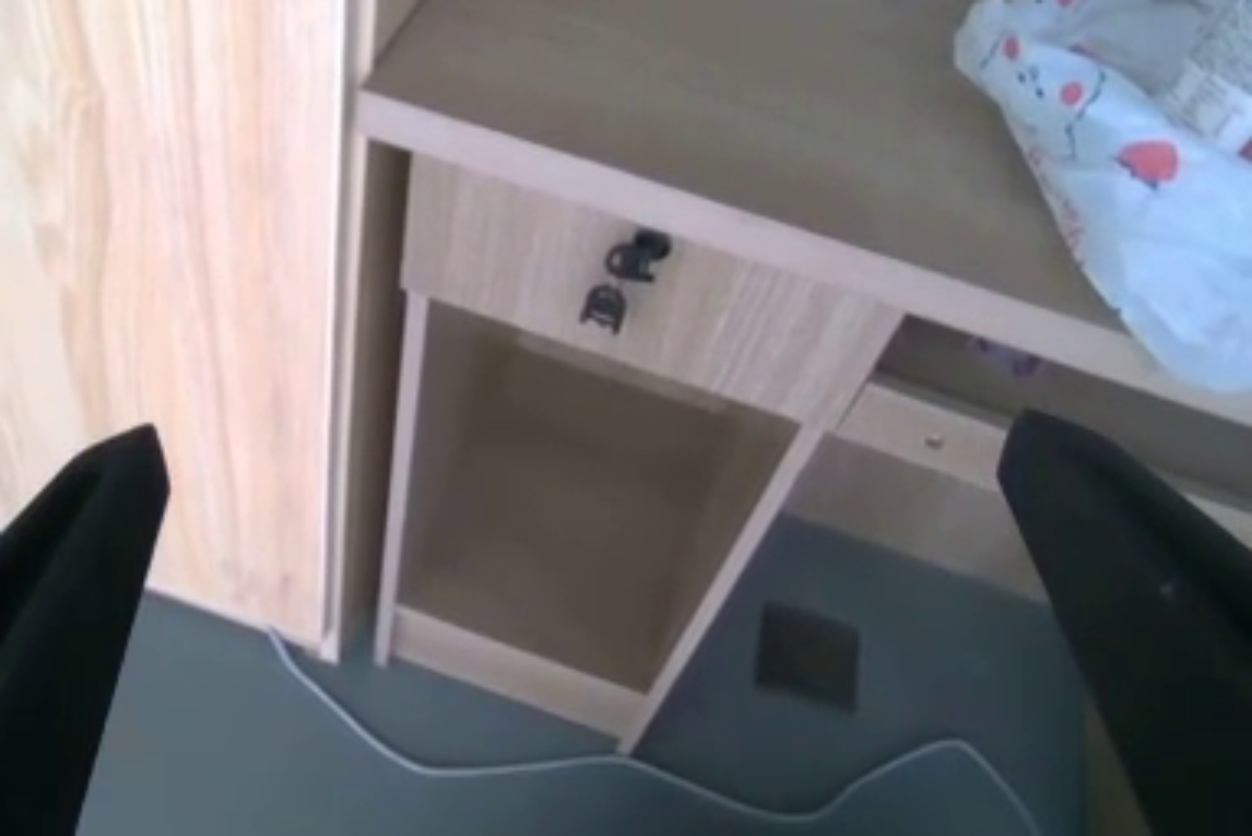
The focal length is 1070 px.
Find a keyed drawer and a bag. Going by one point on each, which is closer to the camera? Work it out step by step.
Keyed drawer: pixel (722, 329), depth ~ 62.6 cm
Bag: pixel (1247, 257), depth ~ 49.2 cm
Compare the depths: 49.2 < 62.6
Closer to the camera: bag
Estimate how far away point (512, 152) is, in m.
0.564
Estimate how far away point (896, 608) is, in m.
1.203
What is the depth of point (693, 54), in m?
0.627
